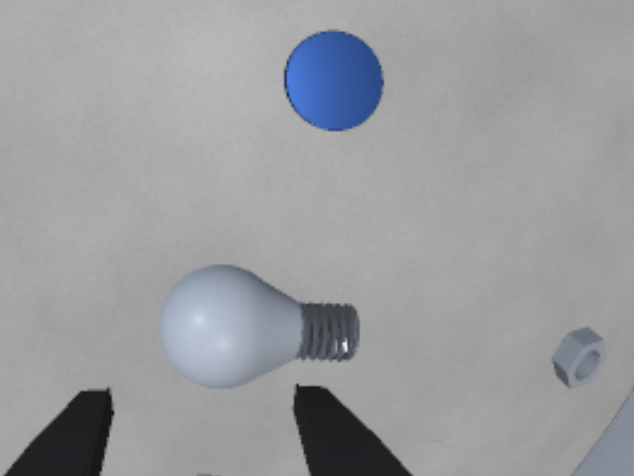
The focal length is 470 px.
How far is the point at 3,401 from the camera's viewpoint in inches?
3.72

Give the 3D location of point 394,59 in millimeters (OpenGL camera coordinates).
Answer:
(17, 36, -91)

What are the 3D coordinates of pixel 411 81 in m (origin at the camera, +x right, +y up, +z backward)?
(0.021, 0.032, -0.094)

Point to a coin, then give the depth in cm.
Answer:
(334, 81), 8.8 cm

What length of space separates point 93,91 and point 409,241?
7.4 centimetres

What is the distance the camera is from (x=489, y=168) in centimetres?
10.5

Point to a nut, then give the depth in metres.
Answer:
(574,350), 0.126 metres

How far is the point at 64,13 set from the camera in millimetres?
72

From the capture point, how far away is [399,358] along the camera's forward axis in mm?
117

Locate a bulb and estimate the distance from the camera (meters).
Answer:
(246, 329), 0.078 meters

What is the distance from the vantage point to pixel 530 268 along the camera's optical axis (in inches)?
4.66

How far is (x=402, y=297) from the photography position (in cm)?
11.1

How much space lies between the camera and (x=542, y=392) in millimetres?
138

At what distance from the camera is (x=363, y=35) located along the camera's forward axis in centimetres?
8.8
